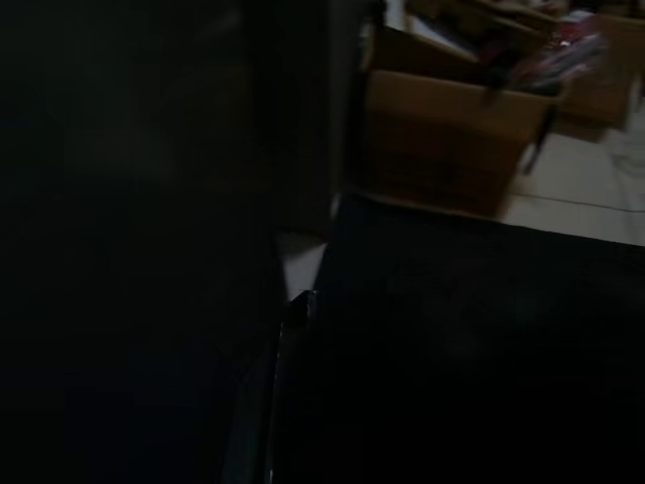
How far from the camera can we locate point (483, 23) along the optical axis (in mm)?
766

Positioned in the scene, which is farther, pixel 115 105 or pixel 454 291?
pixel 454 291

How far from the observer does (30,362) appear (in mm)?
196

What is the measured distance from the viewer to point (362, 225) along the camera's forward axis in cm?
97.1

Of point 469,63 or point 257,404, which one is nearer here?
point 257,404

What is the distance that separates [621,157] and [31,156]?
4.207 feet

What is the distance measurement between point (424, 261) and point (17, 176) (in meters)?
0.819

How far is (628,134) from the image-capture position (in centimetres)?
112.2

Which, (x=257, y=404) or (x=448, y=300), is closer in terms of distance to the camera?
(x=257, y=404)

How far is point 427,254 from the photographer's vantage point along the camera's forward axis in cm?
92.0

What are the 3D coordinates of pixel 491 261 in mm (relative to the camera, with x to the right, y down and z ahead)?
(368, 46, 907)

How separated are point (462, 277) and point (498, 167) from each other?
24.0cm

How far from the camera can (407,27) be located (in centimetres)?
76.4

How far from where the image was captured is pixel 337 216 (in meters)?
0.982

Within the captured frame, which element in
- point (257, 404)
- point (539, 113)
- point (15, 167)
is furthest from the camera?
point (539, 113)

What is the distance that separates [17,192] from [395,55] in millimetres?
753

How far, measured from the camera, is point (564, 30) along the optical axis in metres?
0.792

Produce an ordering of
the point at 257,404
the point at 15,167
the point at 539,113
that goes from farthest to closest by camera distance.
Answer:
the point at 539,113, the point at 15,167, the point at 257,404

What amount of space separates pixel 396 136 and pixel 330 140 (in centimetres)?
20.3

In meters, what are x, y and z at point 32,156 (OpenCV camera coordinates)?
(-0.124, -0.036, 0.176)

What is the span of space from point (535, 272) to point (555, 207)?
20.6 cm

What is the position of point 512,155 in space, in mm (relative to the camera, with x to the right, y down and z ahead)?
(372, -168, 813)

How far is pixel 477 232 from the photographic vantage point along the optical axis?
95.3 centimetres
